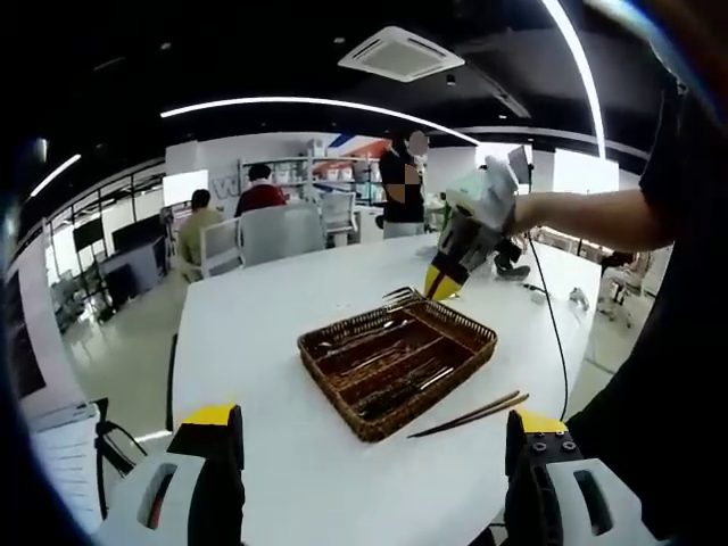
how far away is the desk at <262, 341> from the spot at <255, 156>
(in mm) 4454
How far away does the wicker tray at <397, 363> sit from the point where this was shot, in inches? 16.6
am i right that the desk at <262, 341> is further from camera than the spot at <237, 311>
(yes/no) no
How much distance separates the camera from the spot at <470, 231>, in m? 0.283
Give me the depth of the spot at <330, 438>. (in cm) 29.7
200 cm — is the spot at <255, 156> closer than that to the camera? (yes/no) no
